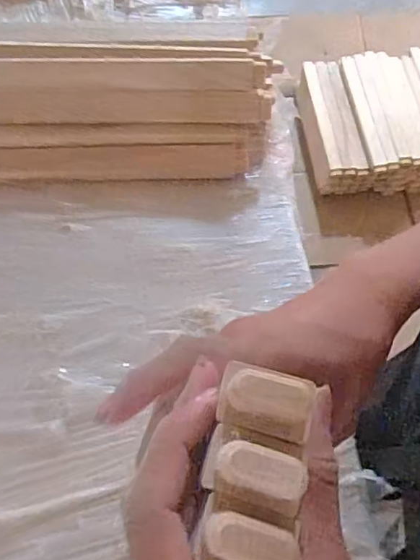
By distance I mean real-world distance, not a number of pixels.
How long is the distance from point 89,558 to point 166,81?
424 mm

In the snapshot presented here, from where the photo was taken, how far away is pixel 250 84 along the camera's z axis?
53.4cm

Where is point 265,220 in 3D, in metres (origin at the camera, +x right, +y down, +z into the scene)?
(0.057, -0.061, 0.554)

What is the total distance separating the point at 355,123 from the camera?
1.291 meters

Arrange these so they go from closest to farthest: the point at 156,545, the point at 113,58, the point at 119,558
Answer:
the point at 156,545 → the point at 119,558 → the point at 113,58

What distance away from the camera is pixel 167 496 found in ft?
0.528

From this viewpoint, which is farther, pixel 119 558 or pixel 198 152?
pixel 198 152

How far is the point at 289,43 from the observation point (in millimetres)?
1413

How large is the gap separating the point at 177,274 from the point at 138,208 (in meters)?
0.080

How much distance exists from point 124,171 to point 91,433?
0.824ft

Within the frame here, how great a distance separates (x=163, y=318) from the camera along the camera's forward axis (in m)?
0.503

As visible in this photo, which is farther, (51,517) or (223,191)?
(223,191)

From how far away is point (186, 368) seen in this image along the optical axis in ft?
0.719

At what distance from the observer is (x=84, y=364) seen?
1.590 ft

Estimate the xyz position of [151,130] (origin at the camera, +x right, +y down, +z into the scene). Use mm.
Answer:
(-59, -151, 535)

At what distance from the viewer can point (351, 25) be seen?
1.436 m

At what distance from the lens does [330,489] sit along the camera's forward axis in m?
0.185

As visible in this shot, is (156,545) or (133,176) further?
(133,176)

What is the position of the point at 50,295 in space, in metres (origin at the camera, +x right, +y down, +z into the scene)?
(-0.148, 0.015, 0.499)

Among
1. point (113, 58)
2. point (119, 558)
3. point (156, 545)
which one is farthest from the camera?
point (113, 58)

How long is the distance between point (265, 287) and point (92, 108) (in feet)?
0.808

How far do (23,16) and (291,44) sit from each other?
0.972 m

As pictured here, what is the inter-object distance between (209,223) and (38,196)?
0.172m
